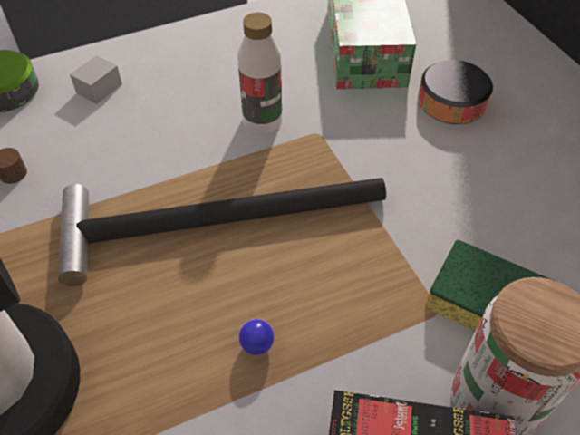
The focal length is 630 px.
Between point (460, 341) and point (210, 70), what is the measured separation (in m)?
0.47

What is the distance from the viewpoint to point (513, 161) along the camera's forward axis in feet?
2.33

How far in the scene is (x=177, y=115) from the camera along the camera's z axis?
0.76m

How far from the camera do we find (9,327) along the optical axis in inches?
18.89

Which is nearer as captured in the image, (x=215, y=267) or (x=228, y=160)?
(x=215, y=267)

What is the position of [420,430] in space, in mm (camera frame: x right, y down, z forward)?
(93, 152, 447)

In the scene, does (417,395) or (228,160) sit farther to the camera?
(228,160)

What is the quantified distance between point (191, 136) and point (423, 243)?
0.30 m

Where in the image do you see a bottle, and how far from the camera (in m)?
(260, 75), 0.674 m

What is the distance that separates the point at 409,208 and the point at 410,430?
0.28 metres

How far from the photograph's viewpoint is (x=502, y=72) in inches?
31.87

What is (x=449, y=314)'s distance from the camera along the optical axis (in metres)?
0.58

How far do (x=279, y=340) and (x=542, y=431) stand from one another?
0.772 ft

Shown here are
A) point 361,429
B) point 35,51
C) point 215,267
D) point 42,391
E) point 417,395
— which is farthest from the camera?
point 35,51

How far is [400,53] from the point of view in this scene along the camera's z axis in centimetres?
74.8

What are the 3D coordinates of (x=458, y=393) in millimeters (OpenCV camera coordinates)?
(138, 145, 516)

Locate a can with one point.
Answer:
(455,91)

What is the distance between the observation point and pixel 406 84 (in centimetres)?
78.7

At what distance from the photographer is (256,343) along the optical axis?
54.3 cm
